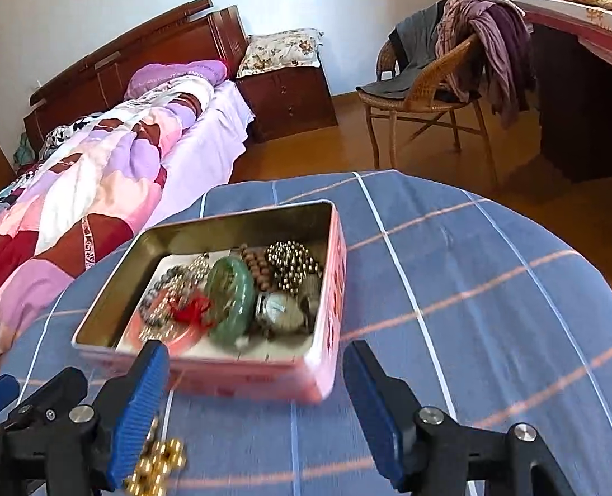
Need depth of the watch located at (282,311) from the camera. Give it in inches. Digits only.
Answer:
9.0
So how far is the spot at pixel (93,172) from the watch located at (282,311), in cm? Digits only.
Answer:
83.4
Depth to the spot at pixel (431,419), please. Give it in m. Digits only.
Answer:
0.074
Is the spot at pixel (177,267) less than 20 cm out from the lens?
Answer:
Nope.
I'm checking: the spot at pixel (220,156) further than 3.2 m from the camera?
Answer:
Nope.
